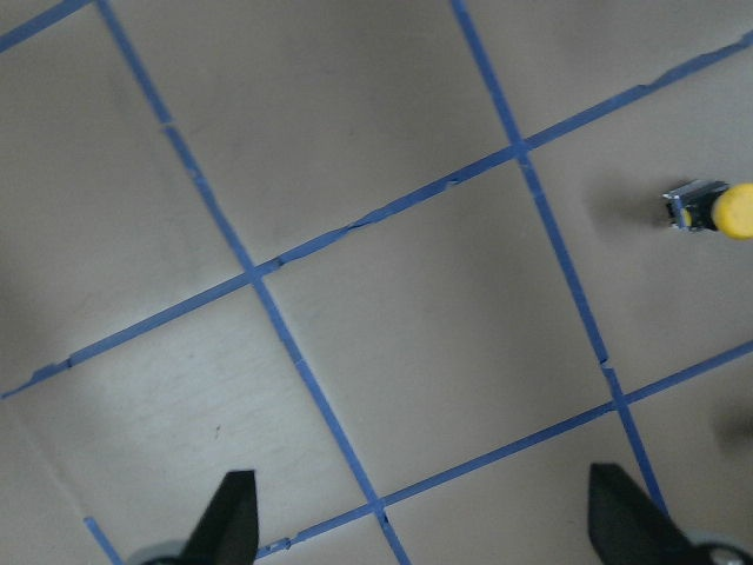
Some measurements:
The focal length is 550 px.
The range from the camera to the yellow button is 37.4 cm.
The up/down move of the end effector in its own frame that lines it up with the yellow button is 8.6 cm up.
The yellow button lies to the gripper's right.
